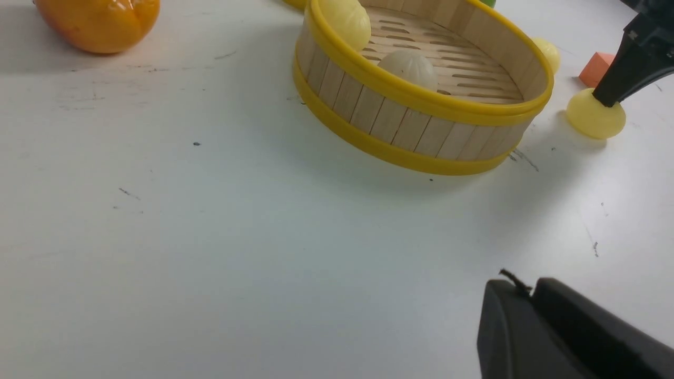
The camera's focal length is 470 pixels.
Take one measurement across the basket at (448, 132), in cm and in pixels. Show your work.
Real size ≈ 21.5 cm
Edge pixels: (297, 87), (552, 87)
Size in the image = 552 - 297 = 255 px
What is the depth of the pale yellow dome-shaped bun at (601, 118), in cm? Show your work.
Real size ≈ 5.7 cm
Edge pixels: (570, 101), (621, 130)
Size in the image = √((621 - 570)² + (130 - 101)²) = 59 px
Depth = focal length · real size / size in the image = 470 · 5.7 / 59 = 45.4 cm
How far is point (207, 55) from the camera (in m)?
0.406
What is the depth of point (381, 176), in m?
0.363
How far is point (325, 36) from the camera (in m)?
0.356
